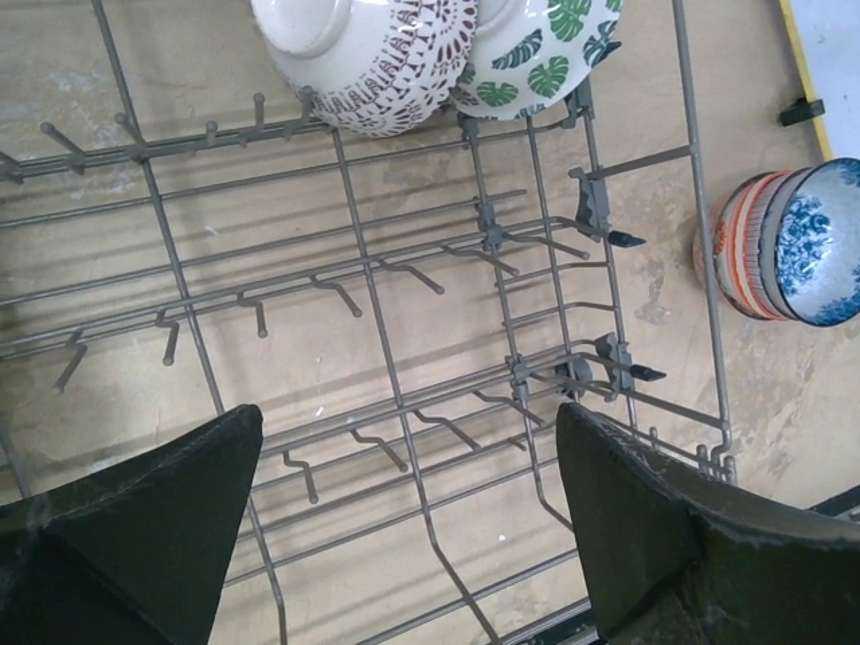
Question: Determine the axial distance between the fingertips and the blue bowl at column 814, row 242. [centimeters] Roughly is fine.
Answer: 21

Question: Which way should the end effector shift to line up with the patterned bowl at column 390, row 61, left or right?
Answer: left

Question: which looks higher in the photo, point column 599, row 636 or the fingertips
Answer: The fingertips.

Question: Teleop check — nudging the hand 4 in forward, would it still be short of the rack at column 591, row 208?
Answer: Yes.

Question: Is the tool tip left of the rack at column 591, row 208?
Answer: Yes.

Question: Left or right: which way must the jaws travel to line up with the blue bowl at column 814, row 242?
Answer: right

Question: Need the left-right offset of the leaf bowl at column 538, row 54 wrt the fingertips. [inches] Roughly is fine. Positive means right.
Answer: 2

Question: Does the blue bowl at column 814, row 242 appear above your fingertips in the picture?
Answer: Yes.

